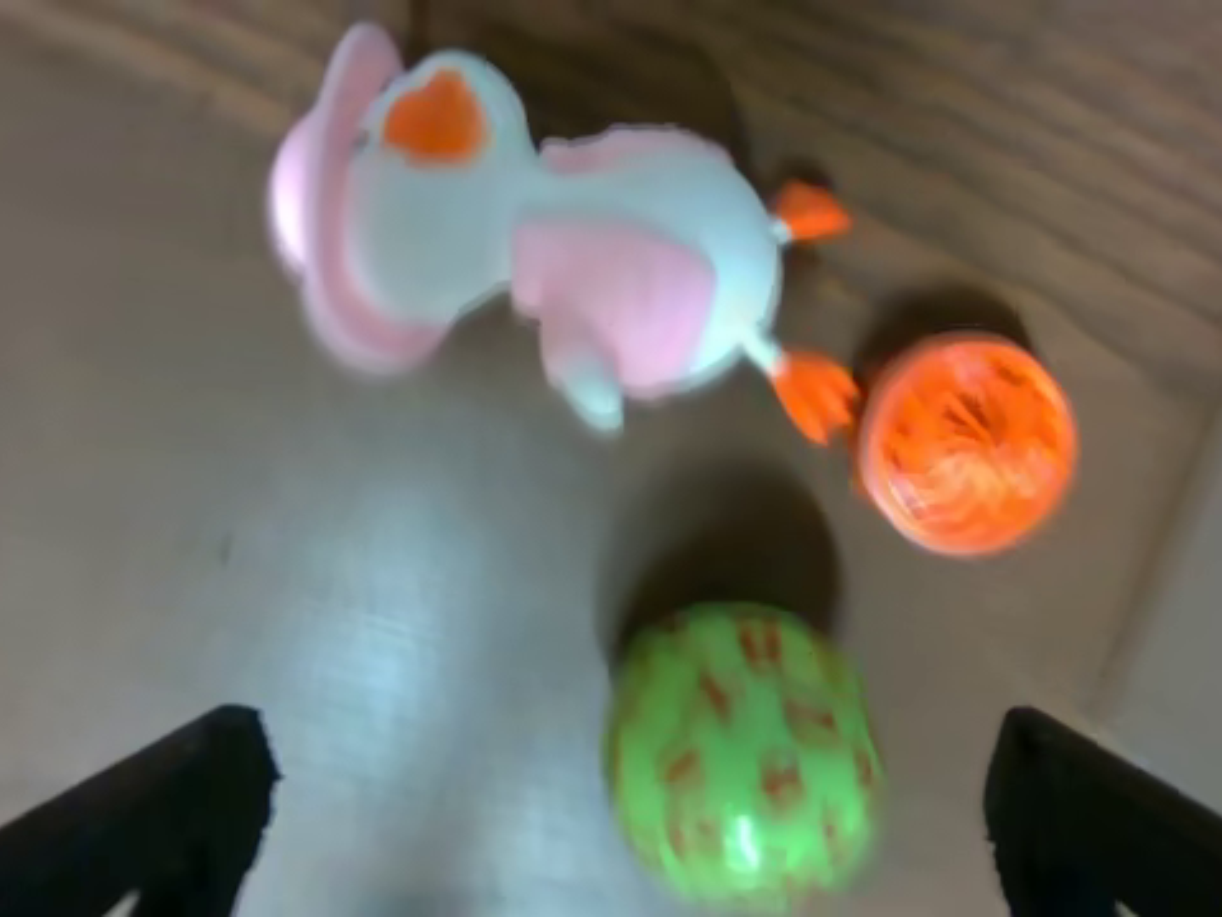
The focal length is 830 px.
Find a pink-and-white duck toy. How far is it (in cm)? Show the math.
Position in the image: (612, 227)
Endpoints: (273, 169), (770, 320)
Span in pixels = √((770 - 273)² + (320 - 169)²) = 519 px
True span ≈ 10.4 cm
Distance from the camera = focal length × true span / span in pixels = 830 × 10.4 / 519 = 16.6 cm
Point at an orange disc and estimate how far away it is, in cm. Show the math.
Position in the image: (968, 434)
Endpoints: (890, 367), (1042, 519)
Span in pixels = √((1042 - 890)² + (519 - 367)²) = 215 px
True span ≈ 5.3 cm
Distance from the camera = focal length × true span / span in pixels = 830 × 5.3 / 215 = 20.5 cm
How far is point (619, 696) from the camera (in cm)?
19.3
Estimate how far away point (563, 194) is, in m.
0.159
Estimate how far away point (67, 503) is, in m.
0.204
